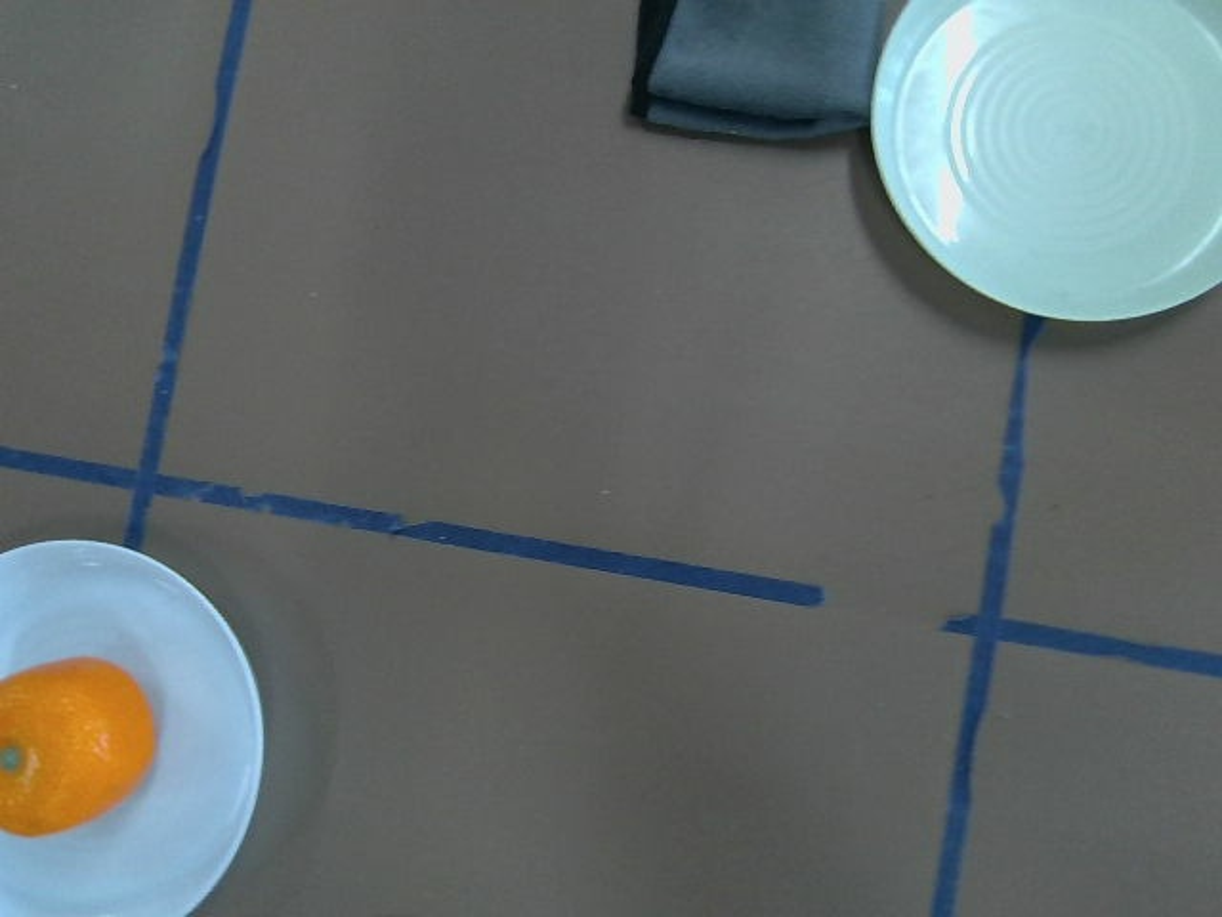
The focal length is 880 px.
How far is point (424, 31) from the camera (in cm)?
43.3
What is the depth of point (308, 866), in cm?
40.5
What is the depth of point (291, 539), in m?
0.418
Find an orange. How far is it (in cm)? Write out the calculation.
Location: (79, 730)
Edge pixels: (78, 658), (78, 824)
Size in pixels = 824 - 658 = 166 px
True size: about 7.3 cm
Depth = focal length * true size / size in pixels = 880 * 7.3 / 166 = 38.7 cm
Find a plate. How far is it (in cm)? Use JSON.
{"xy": [155, 854], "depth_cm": 40.6}
